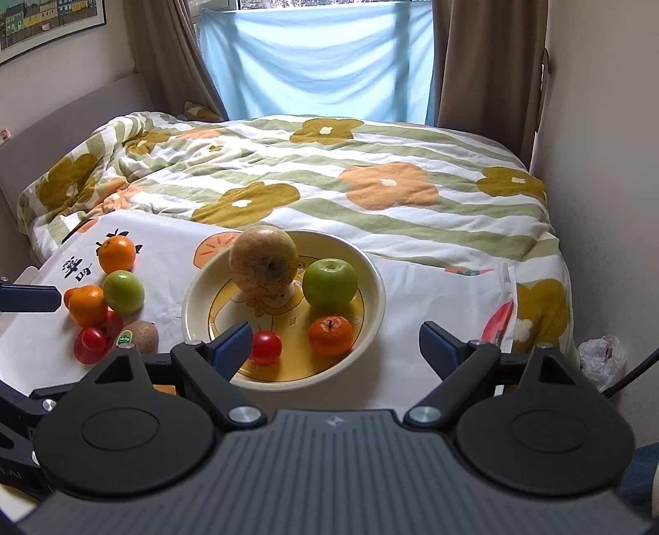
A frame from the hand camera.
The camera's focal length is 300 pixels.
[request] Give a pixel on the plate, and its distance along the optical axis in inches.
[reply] column 372, row 271, 12.0 inches
